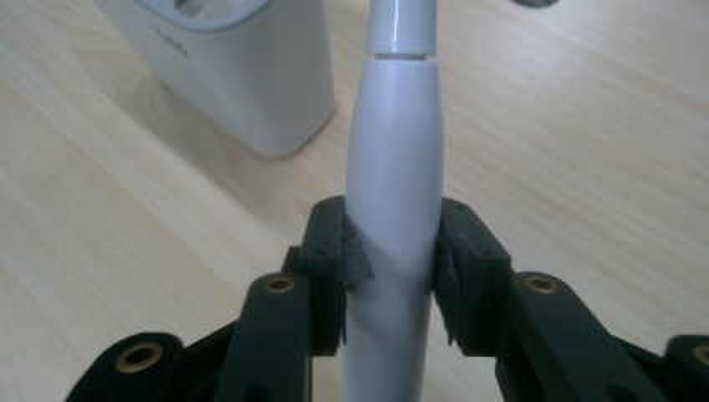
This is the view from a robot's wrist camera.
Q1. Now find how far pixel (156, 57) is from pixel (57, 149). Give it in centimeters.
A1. 11.8

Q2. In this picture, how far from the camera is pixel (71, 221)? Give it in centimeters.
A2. 24.2

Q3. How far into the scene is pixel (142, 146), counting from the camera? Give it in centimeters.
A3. 25.9

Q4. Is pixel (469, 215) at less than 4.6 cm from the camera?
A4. No.

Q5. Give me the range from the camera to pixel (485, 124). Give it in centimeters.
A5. 25.0

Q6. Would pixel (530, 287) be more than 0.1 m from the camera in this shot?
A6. No.

